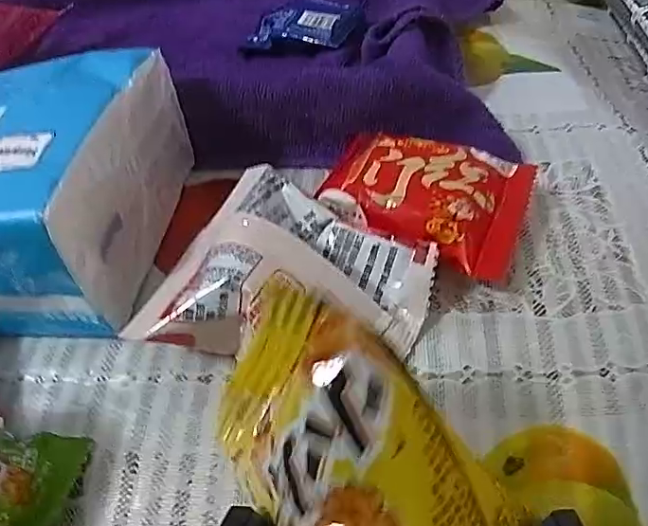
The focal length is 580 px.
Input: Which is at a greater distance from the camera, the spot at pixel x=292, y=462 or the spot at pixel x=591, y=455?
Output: The spot at pixel x=591, y=455.
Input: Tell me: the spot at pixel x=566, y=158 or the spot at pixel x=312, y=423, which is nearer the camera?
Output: The spot at pixel x=312, y=423.
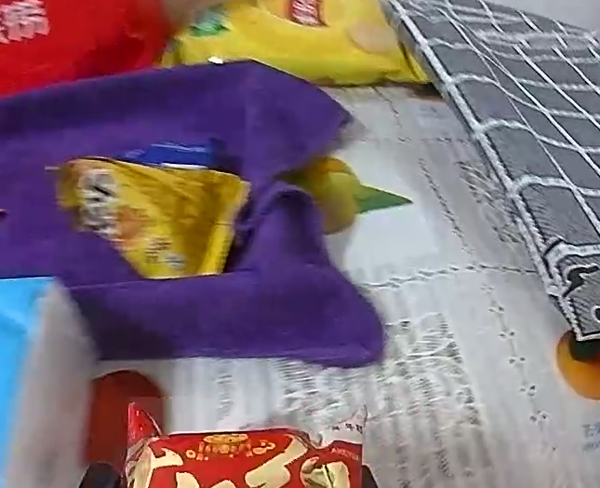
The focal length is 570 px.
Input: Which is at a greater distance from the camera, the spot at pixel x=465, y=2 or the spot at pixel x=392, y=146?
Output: The spot at pixel x=465, y=2.
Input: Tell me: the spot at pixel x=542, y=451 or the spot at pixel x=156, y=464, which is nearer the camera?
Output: The spot at pixel x=156, y=464.
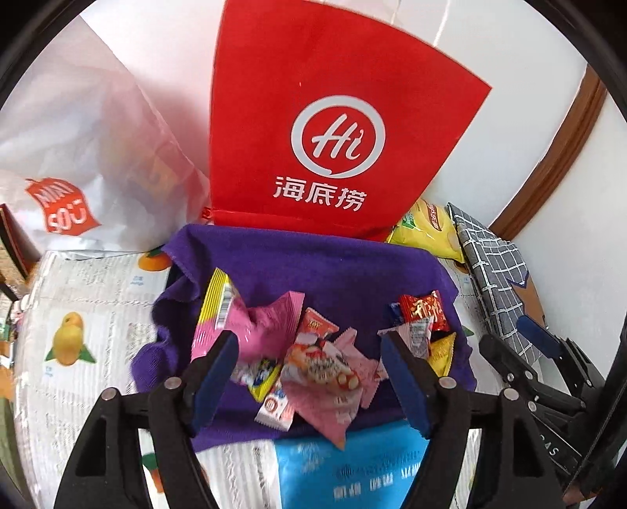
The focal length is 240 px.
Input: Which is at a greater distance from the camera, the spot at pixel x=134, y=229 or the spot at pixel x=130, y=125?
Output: The spot at pixel x=134, y=229.
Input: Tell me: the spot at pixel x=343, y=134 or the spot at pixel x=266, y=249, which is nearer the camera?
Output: The spot at pixel x=343, y=134.
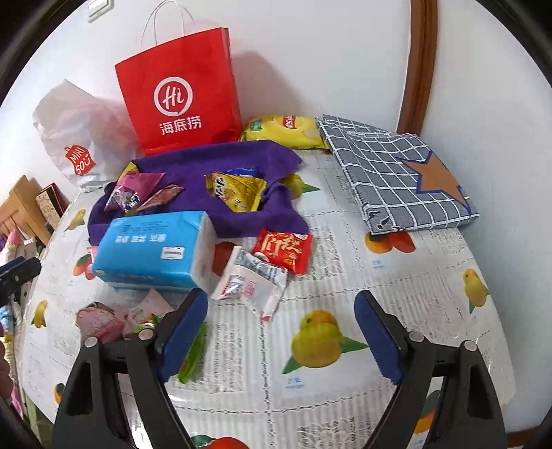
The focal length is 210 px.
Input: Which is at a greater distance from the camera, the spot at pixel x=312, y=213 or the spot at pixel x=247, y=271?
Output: The spot at pixel x=312, y=213.
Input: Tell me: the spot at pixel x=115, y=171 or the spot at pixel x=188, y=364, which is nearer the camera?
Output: The spot at pixel x=188, y=364.
